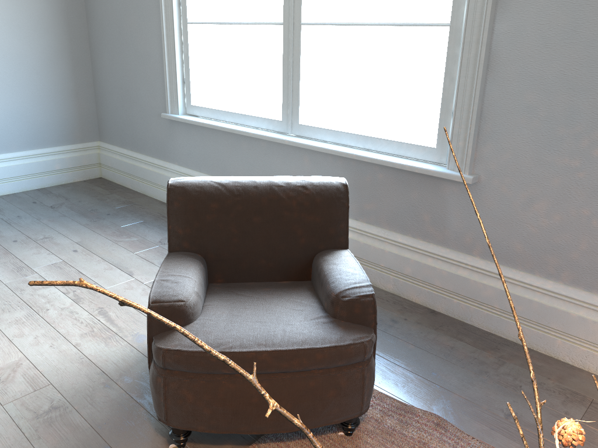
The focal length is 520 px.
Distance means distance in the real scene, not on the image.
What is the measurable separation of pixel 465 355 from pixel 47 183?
13.3 feet

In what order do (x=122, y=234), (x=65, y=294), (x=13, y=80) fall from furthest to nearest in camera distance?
1. (x=13, y=80)
2. (x=122, y=234)
3. (x=65, y=294)

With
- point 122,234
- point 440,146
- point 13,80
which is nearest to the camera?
point 440,146

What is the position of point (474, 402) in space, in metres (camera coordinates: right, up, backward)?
(0.72, -0.74, -2.11)

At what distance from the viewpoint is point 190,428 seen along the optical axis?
1713 millimetres

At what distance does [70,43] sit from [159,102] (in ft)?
3.98

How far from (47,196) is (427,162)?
342 cm

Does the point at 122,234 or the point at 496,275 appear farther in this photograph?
the point at 122,234

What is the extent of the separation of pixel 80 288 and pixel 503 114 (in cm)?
242

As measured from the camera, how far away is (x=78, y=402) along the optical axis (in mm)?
2061

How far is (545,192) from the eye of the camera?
2.32 meters

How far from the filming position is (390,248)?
2948mm

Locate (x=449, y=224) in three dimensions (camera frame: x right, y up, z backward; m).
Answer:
(0.78, -0.02, -2.69)

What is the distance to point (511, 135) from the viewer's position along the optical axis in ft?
7.75

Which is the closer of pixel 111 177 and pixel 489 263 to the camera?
pixel 489 263

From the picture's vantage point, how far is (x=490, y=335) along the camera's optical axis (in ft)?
8.52

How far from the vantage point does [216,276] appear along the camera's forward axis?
7.43 feet

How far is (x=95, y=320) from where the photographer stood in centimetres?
264

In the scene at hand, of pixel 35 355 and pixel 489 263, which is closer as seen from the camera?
pixel 35 355

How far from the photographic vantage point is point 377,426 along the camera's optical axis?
6.39ft

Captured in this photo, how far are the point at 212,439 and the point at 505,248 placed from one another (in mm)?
1598

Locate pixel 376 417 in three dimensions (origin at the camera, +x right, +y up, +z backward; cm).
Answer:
(30, -76, -199)

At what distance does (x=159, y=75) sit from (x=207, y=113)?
1.98 ft
